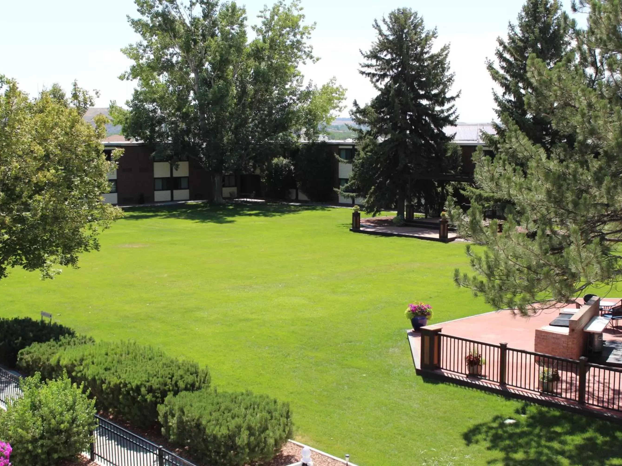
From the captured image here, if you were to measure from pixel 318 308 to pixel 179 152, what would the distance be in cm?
3306

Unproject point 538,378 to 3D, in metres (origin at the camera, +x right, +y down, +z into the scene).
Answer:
(4.72, 3.02, 13.78)

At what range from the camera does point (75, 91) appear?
1833 cm

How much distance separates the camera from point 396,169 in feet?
129

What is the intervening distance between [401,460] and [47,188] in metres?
10.8

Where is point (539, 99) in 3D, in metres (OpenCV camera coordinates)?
(4.43, -2.58, 12.84)

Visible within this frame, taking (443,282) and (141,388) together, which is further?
(443,282)

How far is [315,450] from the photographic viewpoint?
10812 mm

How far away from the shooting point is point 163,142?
50.4m

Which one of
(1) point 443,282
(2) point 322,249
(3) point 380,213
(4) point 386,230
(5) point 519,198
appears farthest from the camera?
(3) point 380,213

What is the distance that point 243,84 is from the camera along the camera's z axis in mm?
51911

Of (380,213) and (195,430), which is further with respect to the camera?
(380,213)

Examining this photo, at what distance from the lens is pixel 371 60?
131ft

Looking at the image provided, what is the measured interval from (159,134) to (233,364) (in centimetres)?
3845

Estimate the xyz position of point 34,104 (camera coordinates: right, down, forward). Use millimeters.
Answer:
(-7219, -3375, 17350)

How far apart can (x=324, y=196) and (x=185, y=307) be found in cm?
3374

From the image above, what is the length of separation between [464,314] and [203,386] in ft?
31.7

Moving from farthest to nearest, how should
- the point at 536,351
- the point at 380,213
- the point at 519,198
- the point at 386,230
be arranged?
1. the point at 380,213
2. the point at 386,230
3. the point at 536,351
4. the point at 519,198

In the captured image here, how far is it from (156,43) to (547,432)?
44.7 meters

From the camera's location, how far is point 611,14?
11.8 metres

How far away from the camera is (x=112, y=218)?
1868 centimetres

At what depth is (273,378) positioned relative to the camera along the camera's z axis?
14.3m

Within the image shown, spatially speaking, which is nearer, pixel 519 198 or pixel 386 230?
pixel 519 198
